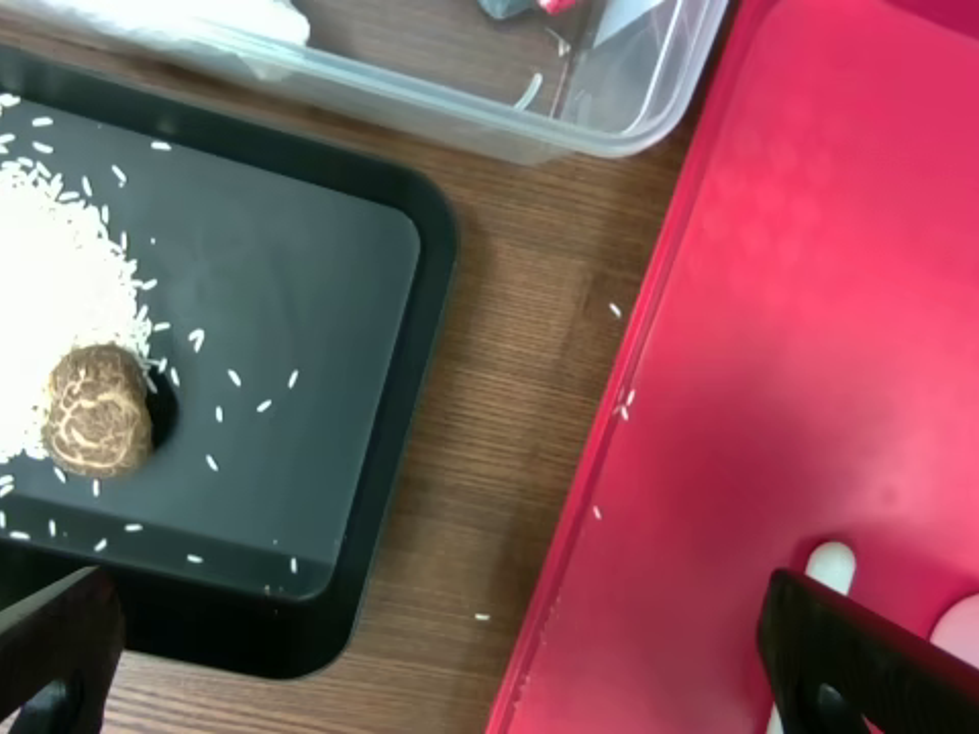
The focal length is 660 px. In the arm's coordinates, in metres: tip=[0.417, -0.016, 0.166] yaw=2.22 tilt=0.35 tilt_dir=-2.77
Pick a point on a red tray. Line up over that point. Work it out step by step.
Red tray: pixel (855, 376)
Going straight down, the gripper lands at: (399, 406)
Gap right in the image: about 0.198 m
Gap up in the image: about 0.011 m
Image right, in the arm's axes = (cos(yaw), sin(yaw)) = (cos(2.22), sin(2.22)) = (-0.605, 0.797)
Image up, in the arm's axes = (-sin(yaw), cos(yaw)) = (-0.797, -0.605)
Move = gap right * image right + gap up * image up = 0.198 * (-0.605, 0.797) + 0.011 * (-0.797, -0.605) = (-0.129, 0.151) m
New position = tip + move = (0.417, -0.016) + (-0.129, 0.151) = (0.288, 0.135) m
Distance to move = sqrt((-0.129)^2 + 0.151^2) = 0.199 m
Lined up before moving (within 0.02 m)? 0.199 >= 0.02, so no
